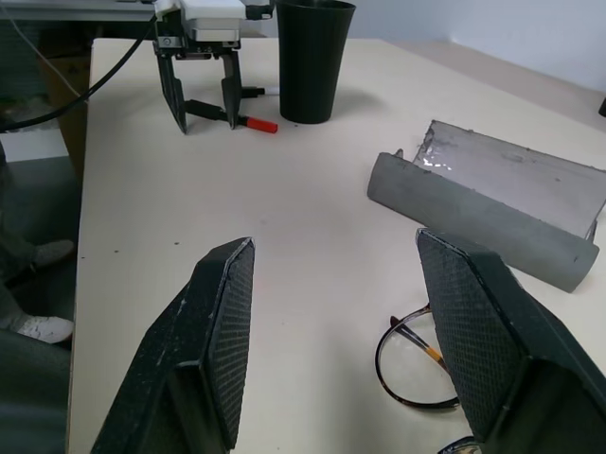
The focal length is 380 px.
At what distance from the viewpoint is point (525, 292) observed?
0.067 m

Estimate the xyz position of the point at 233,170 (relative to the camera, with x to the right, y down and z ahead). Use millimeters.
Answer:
(-56, -46, 321)

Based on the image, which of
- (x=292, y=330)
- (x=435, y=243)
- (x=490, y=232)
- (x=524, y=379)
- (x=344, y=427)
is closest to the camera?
(x=524, y=379)

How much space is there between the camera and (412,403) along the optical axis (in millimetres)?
167

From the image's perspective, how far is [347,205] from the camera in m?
0.292

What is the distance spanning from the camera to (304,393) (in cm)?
16.9

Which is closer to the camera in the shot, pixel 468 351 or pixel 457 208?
pixel 468 351

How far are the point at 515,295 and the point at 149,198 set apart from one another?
265mm

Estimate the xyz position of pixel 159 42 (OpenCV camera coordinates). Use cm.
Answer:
(-12.3, -16.2, 32.8)

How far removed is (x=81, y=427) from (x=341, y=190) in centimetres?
22.8

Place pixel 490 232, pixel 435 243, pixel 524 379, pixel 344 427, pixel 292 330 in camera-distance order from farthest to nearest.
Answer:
pixel 490 232
pixel 292 330
pixel 344 427
pixel 435 243
pixel 524 379

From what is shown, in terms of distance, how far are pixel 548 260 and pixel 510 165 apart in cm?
10.6

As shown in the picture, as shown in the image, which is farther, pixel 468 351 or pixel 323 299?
pixel 323 299

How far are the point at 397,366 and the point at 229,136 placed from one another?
0.896ft

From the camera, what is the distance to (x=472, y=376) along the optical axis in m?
0.072

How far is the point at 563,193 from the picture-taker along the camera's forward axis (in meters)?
0.290

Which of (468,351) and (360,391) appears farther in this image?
(360,391)

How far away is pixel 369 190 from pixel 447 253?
0.215m

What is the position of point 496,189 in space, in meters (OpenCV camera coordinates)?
(0.168, -0.030, 0.315)

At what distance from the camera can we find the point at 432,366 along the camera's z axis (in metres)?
0.185

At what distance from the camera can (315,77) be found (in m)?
0.378

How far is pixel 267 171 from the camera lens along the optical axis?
32.3 centimetres
